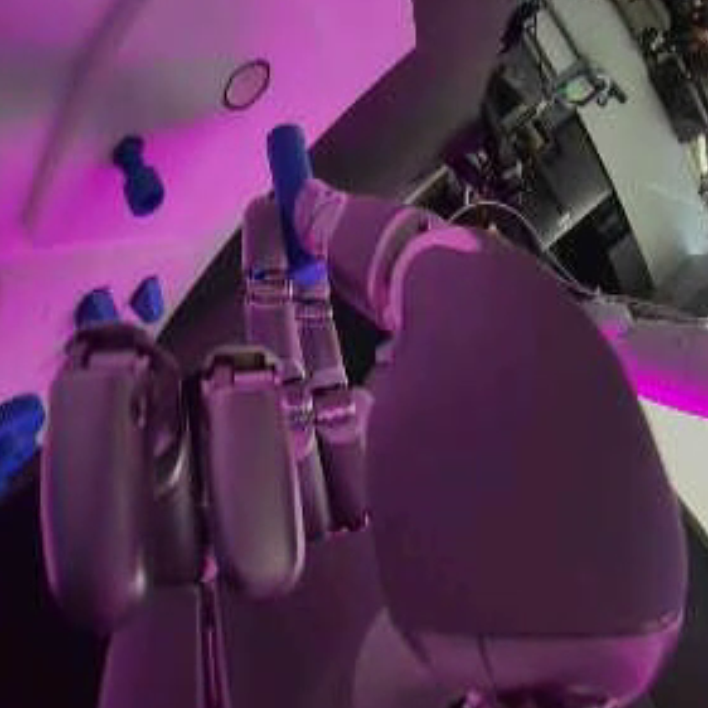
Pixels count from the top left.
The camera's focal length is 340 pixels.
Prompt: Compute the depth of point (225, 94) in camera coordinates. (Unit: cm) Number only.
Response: 11.6

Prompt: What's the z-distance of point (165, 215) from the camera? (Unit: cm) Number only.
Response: 15.4

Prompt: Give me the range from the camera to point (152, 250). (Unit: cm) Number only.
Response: 17.0

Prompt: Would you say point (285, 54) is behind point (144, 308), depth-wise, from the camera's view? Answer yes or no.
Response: No

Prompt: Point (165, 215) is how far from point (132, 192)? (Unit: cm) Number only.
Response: 6.2

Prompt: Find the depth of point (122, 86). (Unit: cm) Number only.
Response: 7.7

